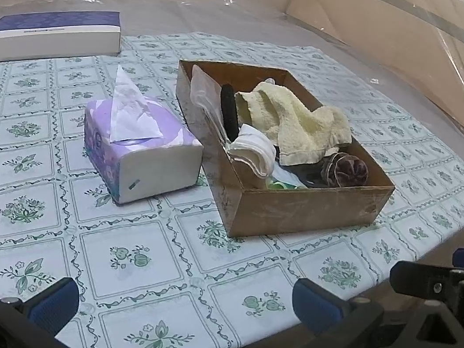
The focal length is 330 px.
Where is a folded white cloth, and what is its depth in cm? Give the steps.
Pixel: (254, 149)
Edge pixels: (236, 138), (274, 165)
Apparent span = sqrt((274 - 236)**2 + (165 - 138)**2) = 47 px
Real span ~ 4.8 cm
Distance = focal length * real span / apparent span = 330 * 4.8 / 47 = 33.7 cm
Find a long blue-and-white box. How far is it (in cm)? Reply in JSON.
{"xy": [50, 35], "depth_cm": 61.3}
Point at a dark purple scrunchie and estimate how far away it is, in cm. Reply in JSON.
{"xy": [349, 169], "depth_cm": 38.5}
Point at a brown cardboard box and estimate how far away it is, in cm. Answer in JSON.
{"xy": [305, 209], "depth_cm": 33.4}
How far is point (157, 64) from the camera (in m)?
0.667
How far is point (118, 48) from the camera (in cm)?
67.0
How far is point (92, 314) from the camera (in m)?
0.258
